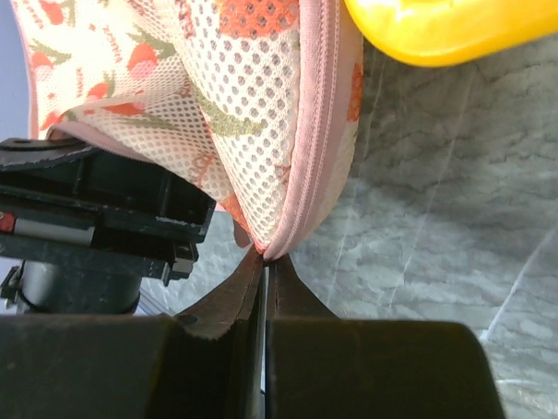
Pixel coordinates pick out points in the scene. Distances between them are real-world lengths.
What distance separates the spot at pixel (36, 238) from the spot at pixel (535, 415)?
about 21.9 cm
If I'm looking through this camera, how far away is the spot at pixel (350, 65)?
about 8.2 cm
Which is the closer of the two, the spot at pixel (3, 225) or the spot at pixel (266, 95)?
the spot at pixel (266, 95)
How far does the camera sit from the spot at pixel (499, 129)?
about 11.4 cm
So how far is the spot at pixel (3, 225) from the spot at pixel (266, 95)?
about 12.8 cm
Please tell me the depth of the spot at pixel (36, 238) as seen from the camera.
about 15.0 cm
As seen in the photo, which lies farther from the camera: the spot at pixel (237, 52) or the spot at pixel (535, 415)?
the spot at pixel (535, 415)
